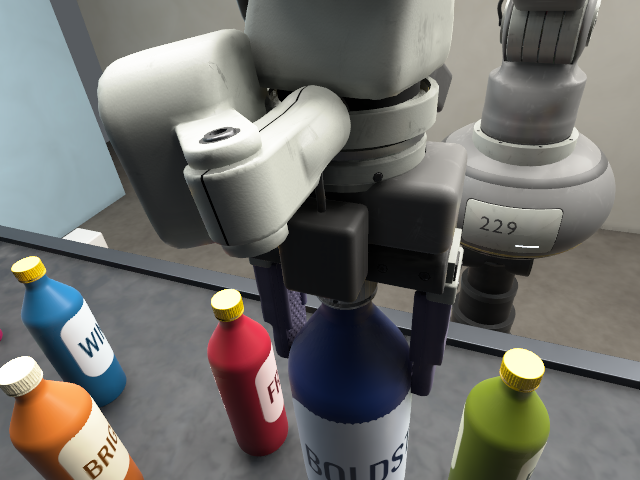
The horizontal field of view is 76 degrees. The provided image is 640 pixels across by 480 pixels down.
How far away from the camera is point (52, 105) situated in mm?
2372

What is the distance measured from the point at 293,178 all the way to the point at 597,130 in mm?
2356

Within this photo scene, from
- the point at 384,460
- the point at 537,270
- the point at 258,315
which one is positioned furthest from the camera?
the point at 537,270

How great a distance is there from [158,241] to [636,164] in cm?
255.7

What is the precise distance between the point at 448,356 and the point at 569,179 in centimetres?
34.0

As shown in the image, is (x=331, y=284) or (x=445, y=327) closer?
(x=331, y=284)

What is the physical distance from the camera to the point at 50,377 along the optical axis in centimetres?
69.2

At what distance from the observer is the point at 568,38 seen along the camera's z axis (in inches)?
22.36

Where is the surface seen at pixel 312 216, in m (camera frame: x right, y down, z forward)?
(-0.003, -0.009, 0.155)

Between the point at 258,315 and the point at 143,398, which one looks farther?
the point at 258,315

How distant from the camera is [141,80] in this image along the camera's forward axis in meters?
0.12

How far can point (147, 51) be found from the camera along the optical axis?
0.405 feet

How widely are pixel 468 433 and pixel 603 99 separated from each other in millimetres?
2073

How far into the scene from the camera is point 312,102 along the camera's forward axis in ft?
0.40

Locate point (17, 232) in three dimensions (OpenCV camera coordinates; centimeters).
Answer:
(-76.9, -1.9, 105.0)

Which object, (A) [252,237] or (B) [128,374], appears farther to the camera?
(B) [128,374]

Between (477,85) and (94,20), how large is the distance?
2396 mm

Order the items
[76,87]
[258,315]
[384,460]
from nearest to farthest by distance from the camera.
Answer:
[384,460], [258,315], [76,87]

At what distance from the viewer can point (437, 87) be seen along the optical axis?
0.15 metres

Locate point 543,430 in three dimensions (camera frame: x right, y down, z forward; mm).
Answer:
(196, 167, 362)

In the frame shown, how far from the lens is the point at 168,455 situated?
1.867 feet

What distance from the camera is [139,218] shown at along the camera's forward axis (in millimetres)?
2679

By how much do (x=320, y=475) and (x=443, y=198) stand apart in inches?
8.15
